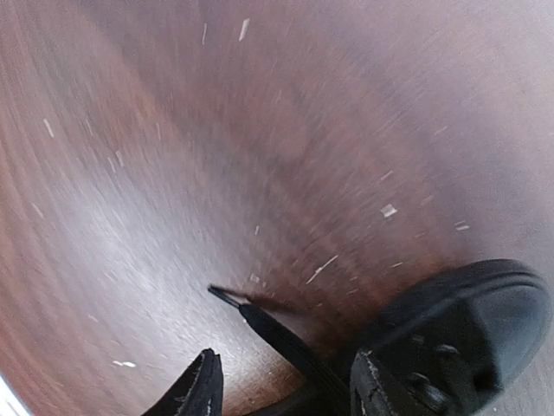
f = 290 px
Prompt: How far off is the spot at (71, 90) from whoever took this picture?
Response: 13.3 cm

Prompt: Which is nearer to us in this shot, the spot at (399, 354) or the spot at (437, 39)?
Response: the spot at (399, 354)

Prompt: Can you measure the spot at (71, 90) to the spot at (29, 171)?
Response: 5.4 cm

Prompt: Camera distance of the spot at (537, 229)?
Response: 14.5 cm

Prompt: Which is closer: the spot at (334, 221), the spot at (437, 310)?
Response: the spot at (437, 310)

